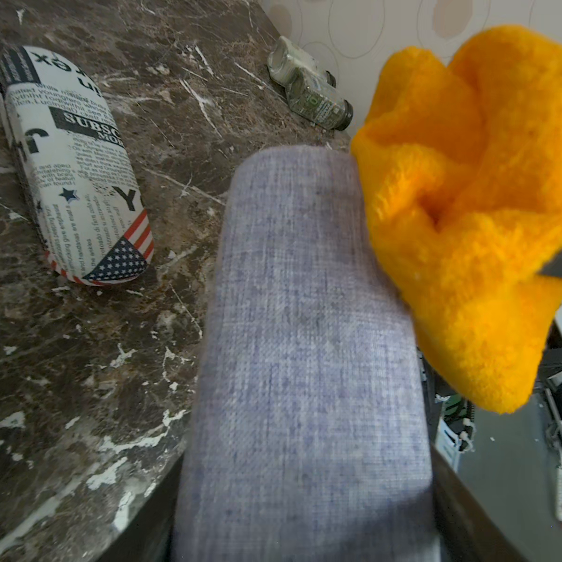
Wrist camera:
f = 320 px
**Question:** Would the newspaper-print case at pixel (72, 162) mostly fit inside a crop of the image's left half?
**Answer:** Yes.

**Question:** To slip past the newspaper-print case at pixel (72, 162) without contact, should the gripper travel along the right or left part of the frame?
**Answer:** Right.

